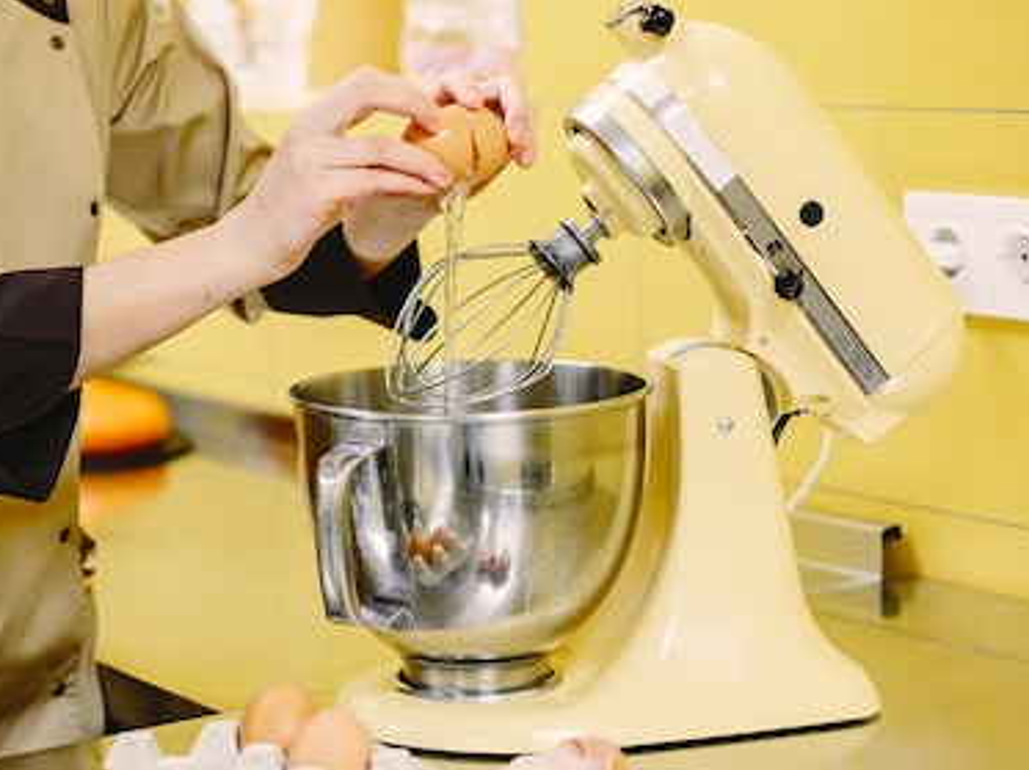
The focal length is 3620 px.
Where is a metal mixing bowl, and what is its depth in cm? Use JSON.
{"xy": [473, 517], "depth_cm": 212.9}
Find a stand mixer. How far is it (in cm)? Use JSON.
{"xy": [702, 434], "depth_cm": 222.3}
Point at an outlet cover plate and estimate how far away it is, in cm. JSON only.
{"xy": [1000, 252], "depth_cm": 245.4}
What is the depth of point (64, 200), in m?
2.396
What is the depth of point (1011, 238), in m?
2.444
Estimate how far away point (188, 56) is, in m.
2.562
